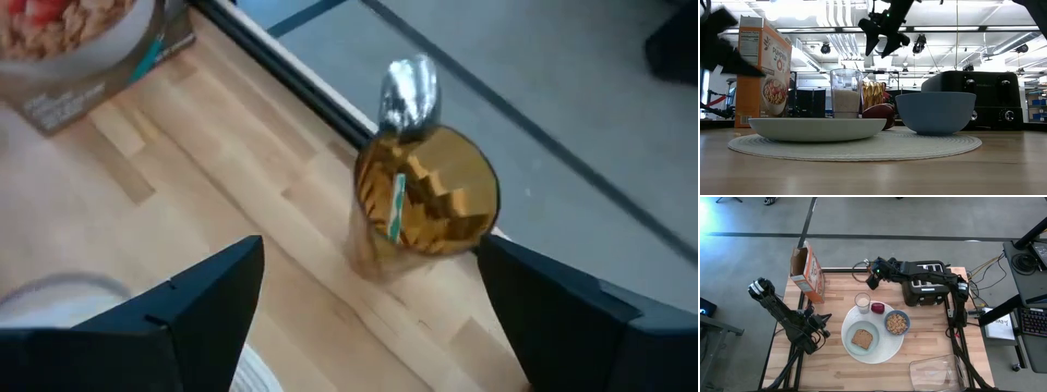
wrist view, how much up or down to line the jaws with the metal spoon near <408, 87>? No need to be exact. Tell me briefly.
Offset is 0.04 m up.
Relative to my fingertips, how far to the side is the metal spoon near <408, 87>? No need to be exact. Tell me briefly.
Just about 0.03 m right.
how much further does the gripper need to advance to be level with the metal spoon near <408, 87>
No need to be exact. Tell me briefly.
Approx. 0.13 m.
